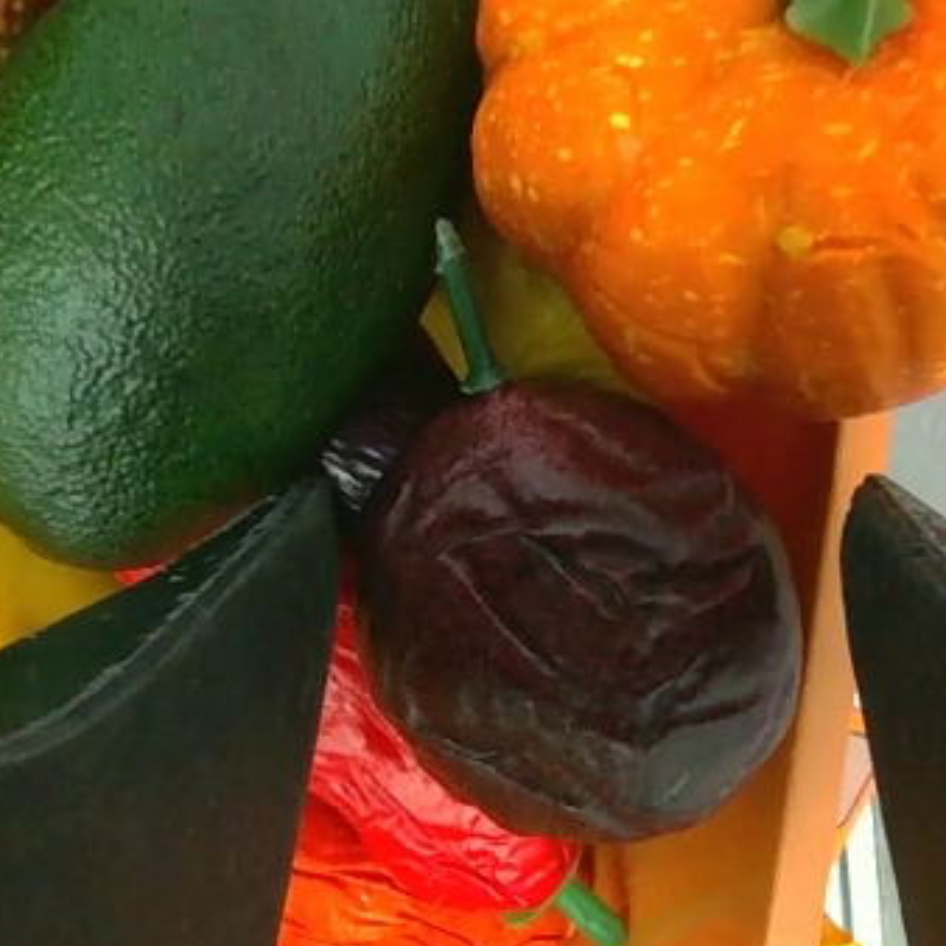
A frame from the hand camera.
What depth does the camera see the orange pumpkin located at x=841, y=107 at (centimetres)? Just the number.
11.5
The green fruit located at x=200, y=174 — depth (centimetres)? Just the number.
12.4
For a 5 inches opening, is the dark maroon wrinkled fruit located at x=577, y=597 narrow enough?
Yes.
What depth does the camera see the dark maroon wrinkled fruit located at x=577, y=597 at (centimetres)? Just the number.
13.4
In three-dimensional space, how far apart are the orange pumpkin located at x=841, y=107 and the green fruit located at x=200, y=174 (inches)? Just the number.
2.6
